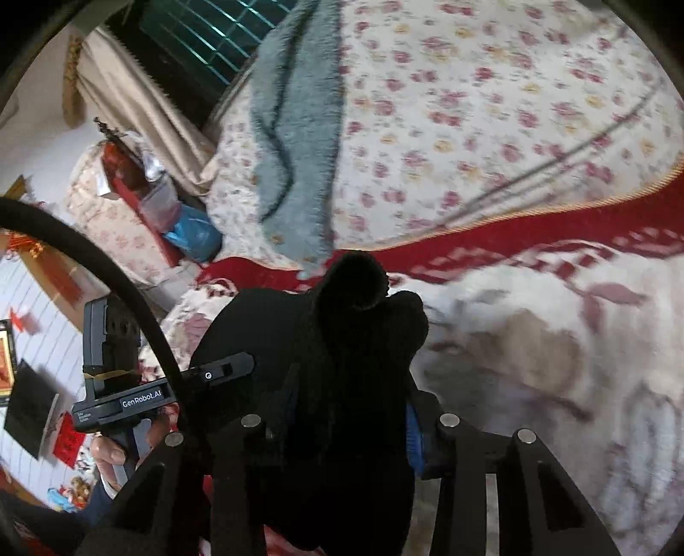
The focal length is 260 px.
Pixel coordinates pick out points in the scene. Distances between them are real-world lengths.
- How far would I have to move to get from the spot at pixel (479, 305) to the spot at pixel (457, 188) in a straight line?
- 21.0 cm
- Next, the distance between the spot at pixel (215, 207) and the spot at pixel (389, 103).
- 76.0 cm
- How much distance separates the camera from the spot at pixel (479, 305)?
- 21.4 cm
